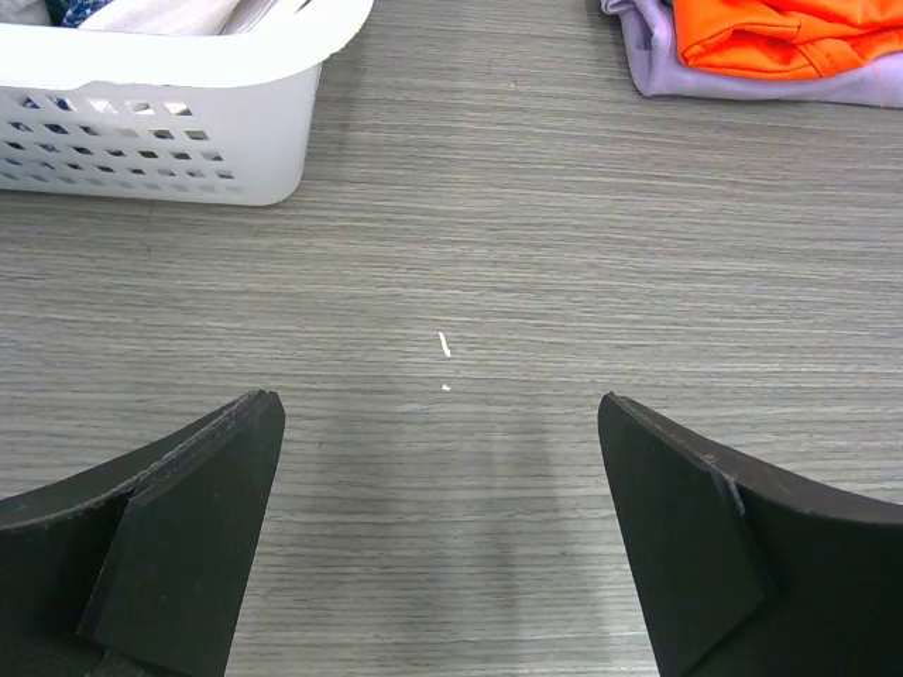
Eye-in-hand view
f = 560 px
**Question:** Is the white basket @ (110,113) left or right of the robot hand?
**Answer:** left

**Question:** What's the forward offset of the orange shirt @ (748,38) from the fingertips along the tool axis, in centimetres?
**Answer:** around 18.1 centimeters

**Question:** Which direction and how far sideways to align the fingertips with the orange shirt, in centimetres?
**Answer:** right 13.9 centimeters

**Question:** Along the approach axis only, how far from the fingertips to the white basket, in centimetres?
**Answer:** around 7.3 centimeters

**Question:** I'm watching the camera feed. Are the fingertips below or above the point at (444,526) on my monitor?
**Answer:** above

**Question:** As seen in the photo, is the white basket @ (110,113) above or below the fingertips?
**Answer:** above

